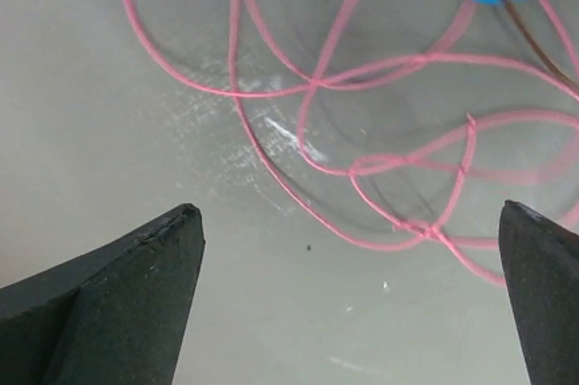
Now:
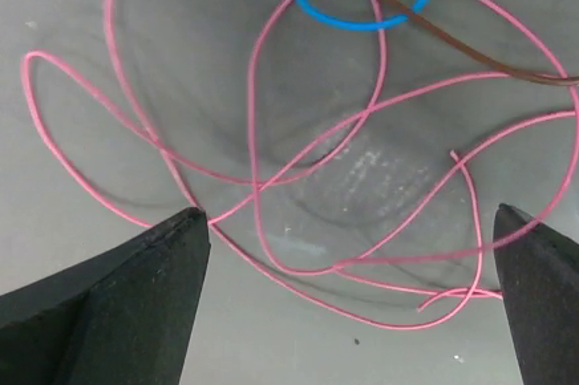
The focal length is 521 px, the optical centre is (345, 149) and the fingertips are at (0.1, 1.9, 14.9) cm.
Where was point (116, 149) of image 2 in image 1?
out of view
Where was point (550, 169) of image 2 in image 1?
[529, 154]
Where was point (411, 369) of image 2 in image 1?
[342, 285]
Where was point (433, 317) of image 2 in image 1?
[386, 243]
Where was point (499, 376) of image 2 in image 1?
[411, 309]
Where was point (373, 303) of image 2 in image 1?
[340, 216]
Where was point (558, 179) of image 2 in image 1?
[530, 164]
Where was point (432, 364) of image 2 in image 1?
[361, 286]
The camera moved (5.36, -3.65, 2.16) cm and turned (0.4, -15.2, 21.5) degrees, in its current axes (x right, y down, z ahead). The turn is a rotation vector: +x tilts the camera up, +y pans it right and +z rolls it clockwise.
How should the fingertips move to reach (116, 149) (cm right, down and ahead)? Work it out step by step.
Match in image 1: out of view, so can't triangulate
Estimated depth: about 17.2 cm
Right of the camera = (x - centre x) * depth / focal length = (116 - 345) * 17.2 / 521 = -7.6 cm
Down from the camera = (y - centre y) * depth / focal length = (149 - 149) * 17.2 / 521 = 0.0 cm
From the fingertips = (right, down, depth) - fingertips = (-7.6, 0.0, 17.2) - (0.1, 1.9, 14.9) = (-7.7, -1.9, 2.3) cm
Is that point where the fingertips would close? no
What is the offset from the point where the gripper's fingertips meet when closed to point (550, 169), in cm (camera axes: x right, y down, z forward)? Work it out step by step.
Match in image 1: (529, 154)
Lens distortion: small
Corrected for the turn = (529, 154) rotated by (-0.4, 15.2, -21.5) degrees = (689, 53)
Disparity in x = 689 - 550 = 139 px
Pixels from centre = 689 - 345 = 344 px
Depth = (focal length * move right - pixels from centre * move ahead) / disparity = (521 * 5.36 - 344 * 2.16) / 139 = (2792.56 - 743.04) / 139 = 2049.52 / 139 = 14.7 cm
Right of the camera = (x - centre x) * depth / focal length = (550 - 345) * 14.7 / 521 = 5.8 cm
Down from the camera = (y - centre y) * depth / focal length = (169 - 149) * 14.7 / 521 = 0.6 cm
From the fingertips = (right, down, depth) - fingertips = (5.8, 0.6, 14.7) - (0.1, 1.9, 14.9) = (5.7, -1.3, -0.2) cm
Is that point where the fingertips would close? no
